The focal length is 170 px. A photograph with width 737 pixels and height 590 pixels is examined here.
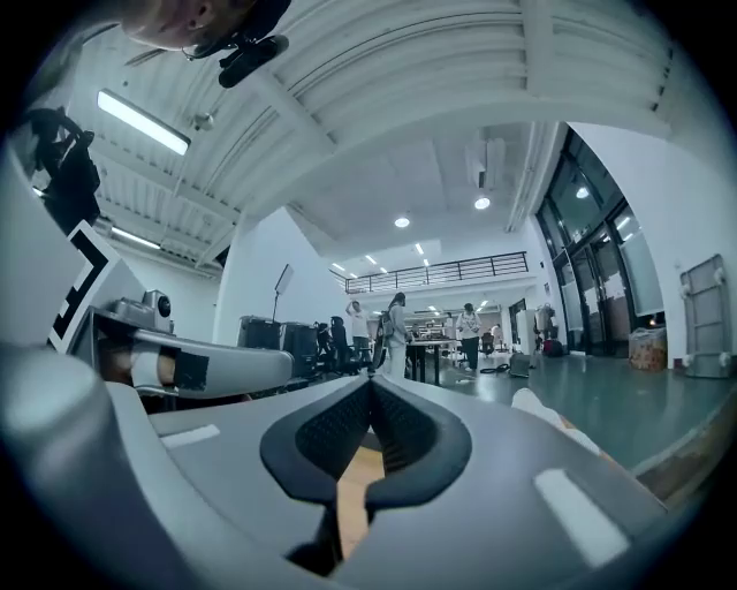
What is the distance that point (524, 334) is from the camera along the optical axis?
478.4 centimetres

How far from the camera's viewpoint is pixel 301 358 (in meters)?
2.809

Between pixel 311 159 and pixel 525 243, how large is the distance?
6.860 metres

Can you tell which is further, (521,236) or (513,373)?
(521,236)

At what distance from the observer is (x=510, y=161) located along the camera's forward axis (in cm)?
327.3

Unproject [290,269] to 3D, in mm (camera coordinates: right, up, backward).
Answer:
(-1142, 319, -2315)

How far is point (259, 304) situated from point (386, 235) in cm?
569.0

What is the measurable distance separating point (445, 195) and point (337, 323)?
5288 mm

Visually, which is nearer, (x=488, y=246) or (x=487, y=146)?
(x=487, y=146)

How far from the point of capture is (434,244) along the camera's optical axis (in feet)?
21.724

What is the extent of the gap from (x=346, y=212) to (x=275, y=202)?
4.660m

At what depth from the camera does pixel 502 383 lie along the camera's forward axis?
2227 millimetres

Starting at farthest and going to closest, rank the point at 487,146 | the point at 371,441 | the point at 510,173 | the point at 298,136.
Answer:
the point at 510,173
the point at 487,146
the point at 298,136
the point at 371,441

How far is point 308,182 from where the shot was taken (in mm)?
1564

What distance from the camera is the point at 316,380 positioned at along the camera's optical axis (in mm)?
2936

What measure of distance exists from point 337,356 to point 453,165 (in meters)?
5.494

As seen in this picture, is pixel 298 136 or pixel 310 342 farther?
pixel 310 342

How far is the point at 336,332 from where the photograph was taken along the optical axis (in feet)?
8.535

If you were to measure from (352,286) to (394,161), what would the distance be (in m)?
5.178

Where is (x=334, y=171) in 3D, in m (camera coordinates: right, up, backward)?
(-0.354, 1.150, -1.448)

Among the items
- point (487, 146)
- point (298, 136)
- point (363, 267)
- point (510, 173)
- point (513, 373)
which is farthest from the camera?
point (363, 267)

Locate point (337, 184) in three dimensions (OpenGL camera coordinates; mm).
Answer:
(-1053, 3343, -4901)

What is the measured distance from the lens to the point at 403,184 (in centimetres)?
483.7
